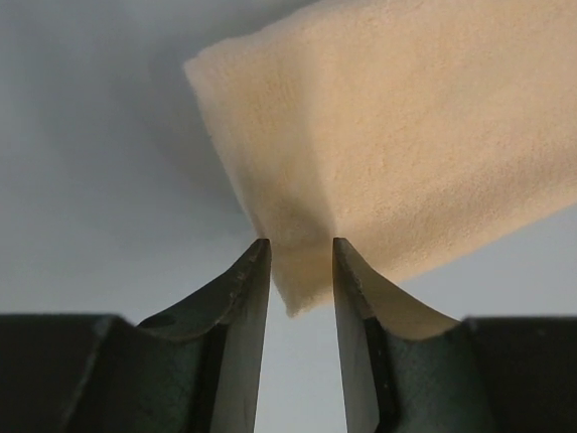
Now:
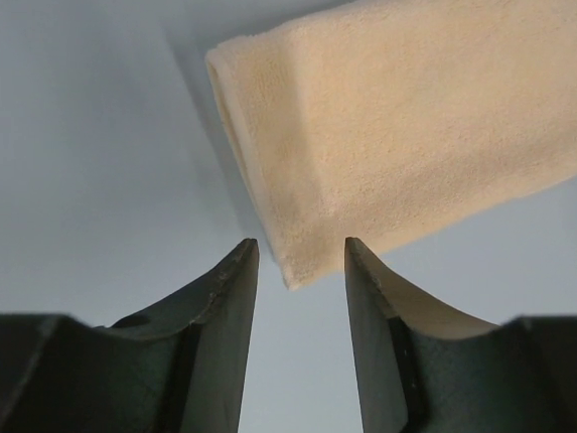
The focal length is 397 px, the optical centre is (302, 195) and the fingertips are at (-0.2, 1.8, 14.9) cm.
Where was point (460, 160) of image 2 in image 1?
[495, 170]
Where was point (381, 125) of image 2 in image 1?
[404, 135]
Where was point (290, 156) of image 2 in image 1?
[291, 177]
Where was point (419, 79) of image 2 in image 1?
[456, 78]
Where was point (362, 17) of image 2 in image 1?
[388, 8]
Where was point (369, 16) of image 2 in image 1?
[397, 6]
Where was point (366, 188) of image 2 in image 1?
[380, 207]
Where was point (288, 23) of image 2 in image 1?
[289, 20]
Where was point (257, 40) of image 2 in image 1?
[247, 47]
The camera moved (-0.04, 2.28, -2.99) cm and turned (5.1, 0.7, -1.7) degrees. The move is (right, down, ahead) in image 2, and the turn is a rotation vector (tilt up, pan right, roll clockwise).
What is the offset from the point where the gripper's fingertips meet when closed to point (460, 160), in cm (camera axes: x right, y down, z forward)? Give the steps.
In image 1: (495, 170)
Lens distortion: small
Corrected for the turn = (495, 170) rotated by (-5.1, -0.7, 1.7) degrees = (489, 211)
Shift in y = 211 - 160 = 51 px
Pixels from centre = 211 - 195 = 16 px
Depth = (focal length · move down - pixels from centre · move ahead) / shift = (397 · 2.28 - 16 · (-2.99)) / 51 = (905.16 - (-47.84)) / 51 = 953 / 51 = 18.7 cm
Right of the camera = (x - centre x) · depth / focal length = (460 - 302) · 18.7 / 397 = 7.4 cm
Down from the camera = (y - centre y) · depth / focal length = (160 - 195) · 18.7 / 397 = -1.6 cm
Offset = (right, down, depth) - fingertips = (7.4, -1.6, 18.7) - (-0.2, 1.8, 14.9) = (7.6, -3.4, 3.8) cm
Between the fingers? no
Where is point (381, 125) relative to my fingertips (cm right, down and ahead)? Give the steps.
In image 1: (404, 135)
Lens distortion: small
Corrected for the turn = (404, 135) rotated by (-5.1, -0.7, 1.7) degrees = (399, 174)
Shift in y = 174 - 125 = 49 px
Pixels from centre = 174 - 195 = -21 px
Depth = (focal length · move down - pixels from centre · move ahead) / shift = (397 · 2.28 - (-21) · (-2.99)) / 49 = (905.16 - 62.79) / 49 = 842.37 / 49 = 17.2 cm
Right of the camera = (x - centre x) · depth / focal length = (381 - 302) · 17.2 / 397 = 3.4 cm
Down from the camera = (y - centre y) · depth / focal length = (125 - 195) · 17.2 / 397 = -3.0 cm
Offset = (right, down, depth) - fingertips = (3.4, -3.0, 17.2) - (-0.2, 1.8, 14.9) = (3.6, -4.8, 2.3) cm
Between the fingers? no
